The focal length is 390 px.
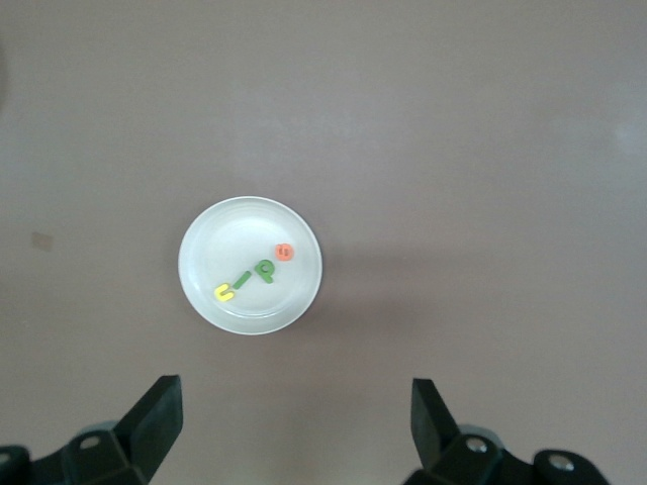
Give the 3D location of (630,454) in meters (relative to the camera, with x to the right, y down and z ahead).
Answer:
(0.486, 0.336, 0.621)

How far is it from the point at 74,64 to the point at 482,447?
64.4 cm

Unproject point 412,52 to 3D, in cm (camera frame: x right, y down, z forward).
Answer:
(11.8, -26.2, 53.0)

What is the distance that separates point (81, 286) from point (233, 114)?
0.336 metres

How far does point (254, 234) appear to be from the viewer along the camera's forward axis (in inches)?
22.00

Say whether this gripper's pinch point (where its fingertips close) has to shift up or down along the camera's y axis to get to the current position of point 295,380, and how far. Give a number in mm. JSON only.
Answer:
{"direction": "down", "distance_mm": 149}

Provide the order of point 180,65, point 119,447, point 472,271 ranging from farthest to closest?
point 472,271, point 180,65, point 119,447

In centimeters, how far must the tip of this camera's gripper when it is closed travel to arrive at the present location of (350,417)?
49.2

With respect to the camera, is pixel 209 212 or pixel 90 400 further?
pixel 90 400

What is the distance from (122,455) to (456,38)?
0.589 m

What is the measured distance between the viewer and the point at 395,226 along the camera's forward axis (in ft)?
1.855

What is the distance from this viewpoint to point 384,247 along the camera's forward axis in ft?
1.868

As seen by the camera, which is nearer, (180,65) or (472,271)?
(180,65)

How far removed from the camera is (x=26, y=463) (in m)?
0.102

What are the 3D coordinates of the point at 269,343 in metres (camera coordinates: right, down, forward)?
(-0.085, 0.149, 0.587)

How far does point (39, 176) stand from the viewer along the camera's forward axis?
54.6cm

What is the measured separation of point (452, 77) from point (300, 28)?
217 millimetres

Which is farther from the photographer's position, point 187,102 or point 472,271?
point 472,271

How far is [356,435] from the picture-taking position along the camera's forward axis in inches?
24.05

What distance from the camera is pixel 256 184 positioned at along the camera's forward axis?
0.553m

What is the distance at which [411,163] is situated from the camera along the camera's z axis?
0.553 meters

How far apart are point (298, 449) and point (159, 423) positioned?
1.811 feet

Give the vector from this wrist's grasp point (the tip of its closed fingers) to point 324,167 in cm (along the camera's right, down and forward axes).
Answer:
(0.8, -16.8, 38.8)

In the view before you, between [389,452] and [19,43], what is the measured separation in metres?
0.793

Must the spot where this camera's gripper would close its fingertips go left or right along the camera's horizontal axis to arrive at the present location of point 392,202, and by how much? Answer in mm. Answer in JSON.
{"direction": "right", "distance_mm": 106}

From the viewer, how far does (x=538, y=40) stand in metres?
0.531

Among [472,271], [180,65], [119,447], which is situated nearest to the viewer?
[119,447]
